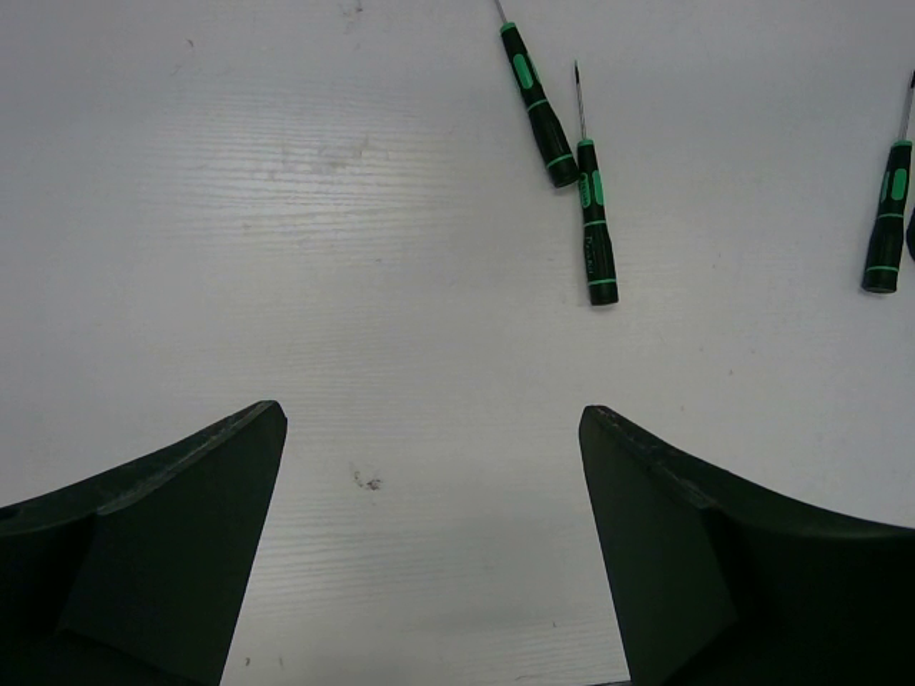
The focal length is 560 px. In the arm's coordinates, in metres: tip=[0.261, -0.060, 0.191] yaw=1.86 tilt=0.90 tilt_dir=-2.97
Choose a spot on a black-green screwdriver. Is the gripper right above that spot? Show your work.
Black-green screwdriver: at (884, 250)
Going straight down, the gripper lands at: (398, 382)
Gap right in the image ≈ 0.304 m
Gap up in the image ≈ 0.082 m
Image right, in the arm's axes = (cos(yaw), sin(yaw)) = (cos(1.86), sin(1.86)) = (-0.285, 0.958)
Image up, in the arm's axes = (-sin(yaw), cos(yaw)) = (-0.958, -0.285)
Move = gap right * image right + gap up * image up = 0.304 * (-0.285, 0.958) + 0.082 * (-0.958, -0.285) = (-0.165, 0.268) m
New position = tip + move = (0.261, -0.060) + (-0.165, 0.268) = (0.096, 0.208) m
Distance to move = sqrt((-0.165)^2 + 0.268^2) = 0.315 m
Lined up (within 0.02 m)? 0.315 >= 0.02, so no
